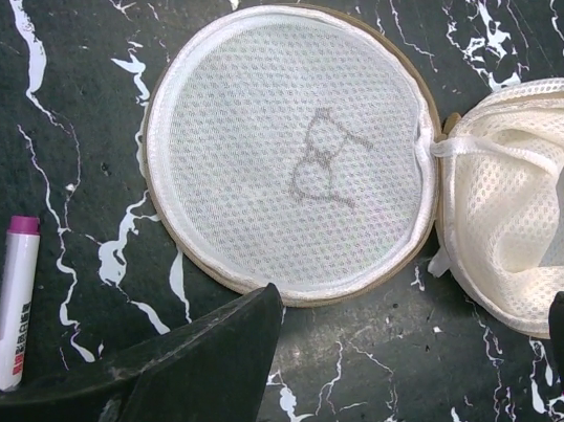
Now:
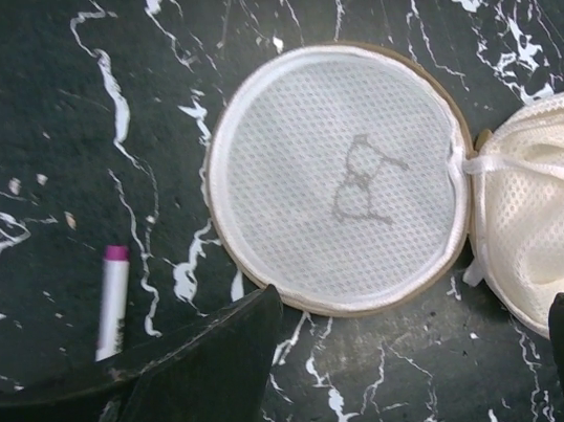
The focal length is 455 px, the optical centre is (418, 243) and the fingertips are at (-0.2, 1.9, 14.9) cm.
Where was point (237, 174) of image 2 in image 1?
[181, 141]
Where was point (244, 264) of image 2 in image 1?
[187, 244]
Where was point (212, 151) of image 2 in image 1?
[151, 113]
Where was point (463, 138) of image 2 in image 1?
[432, 120]
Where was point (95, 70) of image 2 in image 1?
[3, 4]
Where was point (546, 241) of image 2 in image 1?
[521, 227]
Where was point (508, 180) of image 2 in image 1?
[480, 164]
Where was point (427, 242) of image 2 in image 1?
[391, 228]
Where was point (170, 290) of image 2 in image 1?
[93, 272]
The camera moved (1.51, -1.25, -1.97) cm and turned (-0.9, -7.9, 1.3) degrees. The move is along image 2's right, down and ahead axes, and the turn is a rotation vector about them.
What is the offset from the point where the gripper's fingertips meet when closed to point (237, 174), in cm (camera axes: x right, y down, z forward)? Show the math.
Same point in image 1: (181, 141)
Lens distortion: small
With the camera's turn undone = (181, 141) rotated by (0.9, 7.9, -1.3) degrees = (253, 144)
Parallax in y = 144 − 174 = -30 px
Pixels from centre = 144 − 243 = -99 px
Depth = (focal length × move down − pixels from centre × move ahead) ÷ parallax = (455 × (-1.25) − (-99) × (-1.97)) ÷ (-30) = (-568.75 − 195.03) ÷ (-30) = -763.78 ÷ (-30) = 25.5 cm
Right of the camera = (x − centre x) × depth ÷ focal length = (237 − 418) × 25.5 ÷ 455 = -10.1 cm
Down from the camera = (y − centre y) × depth ÷ focal length = (174 − 243) × 25.5 ÷ 455 = -3.9 cm
Offset = (right, down, depth) − fingertips = (-10.1, -3.9, 25.5) − (-0.2, 1.9, 14.9) = (-9.9, -5.8, 10.6) cm
Is that point where the fingertips would close? no
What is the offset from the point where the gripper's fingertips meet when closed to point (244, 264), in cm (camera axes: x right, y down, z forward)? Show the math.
Same point in image 1: (187, 244)
Lens distortion: small
With the camera's turn undone = (187, 244) rotated by (0.9, 7.9, -1.3) degrees = (261, 241)
Parallax in y = 241 − 264 = -23 px
Pixels from centre = 241 − 243 = -2 px
Depth = (focal length × move down − pixels from centre × move ahead) ÷ parallax = (455 × (-1.25) − (-2) × (-1.97)) ÷ (-23) = (-568.75 − 3.94) ÷ (-23) = -572.69 ÷ (-23) = 24.9 cm
Right of the camera = (x − centre x) × depth ÷ focal length = (244 − 418) × 24.9 ÷ 455 = -9.5 cm
Down from the camera = (y − centre y) × depth ÷ focal length = (264 − 243) × 24.9 ÷ 455 = 1.1 cm
Offset = (right, down, depth) − fingertips = (-9.5, 1.1, 24.9) − (-0.2, 1.9, 14.9) = (-9.3, -0.8, 10.0) cm
Is that point where the fingertips would close? no
